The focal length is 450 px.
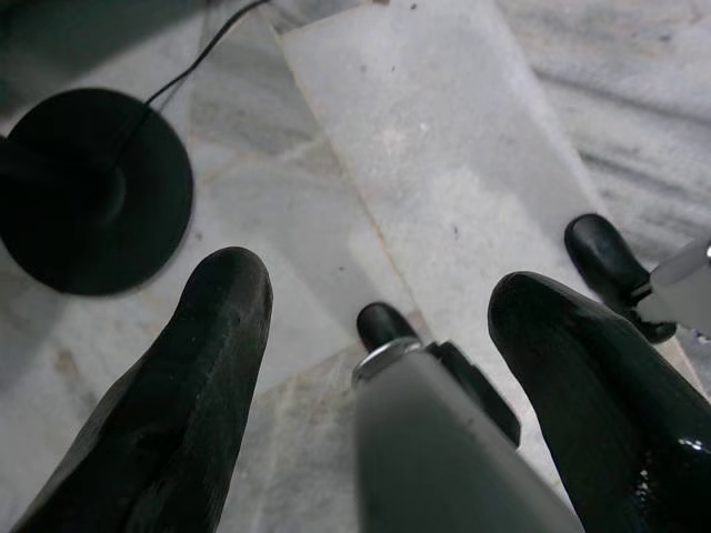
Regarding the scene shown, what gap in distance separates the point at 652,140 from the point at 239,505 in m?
0.767

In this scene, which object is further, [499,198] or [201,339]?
[499,198]

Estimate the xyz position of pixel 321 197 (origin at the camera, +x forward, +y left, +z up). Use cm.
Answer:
(63.3, 5.5, 9.8)

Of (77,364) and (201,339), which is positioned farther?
(77,364)

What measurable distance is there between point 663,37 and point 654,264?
30.6cm

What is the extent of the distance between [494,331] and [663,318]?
534mm

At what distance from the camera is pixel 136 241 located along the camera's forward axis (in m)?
0.628

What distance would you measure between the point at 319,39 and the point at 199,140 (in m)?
0.221

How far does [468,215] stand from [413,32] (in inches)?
10.42

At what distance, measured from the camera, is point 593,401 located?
67 millimetres

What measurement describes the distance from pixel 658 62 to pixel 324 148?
18.25 inches

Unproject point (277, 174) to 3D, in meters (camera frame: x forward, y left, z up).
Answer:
(0.636, 0.117, 0.130)

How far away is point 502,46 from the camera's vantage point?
616 mm

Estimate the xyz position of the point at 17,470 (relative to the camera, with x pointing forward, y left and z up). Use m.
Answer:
(0.667, 0.510, -0.301)

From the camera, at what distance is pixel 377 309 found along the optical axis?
624 mm

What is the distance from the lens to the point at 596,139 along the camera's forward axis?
0.611 metres

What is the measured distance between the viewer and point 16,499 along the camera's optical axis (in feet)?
2.193

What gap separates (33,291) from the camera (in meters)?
0.655

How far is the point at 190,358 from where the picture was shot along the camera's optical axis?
6.4 centimetres

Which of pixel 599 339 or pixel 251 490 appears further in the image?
pixel 251 490

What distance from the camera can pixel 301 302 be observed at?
0.637 m
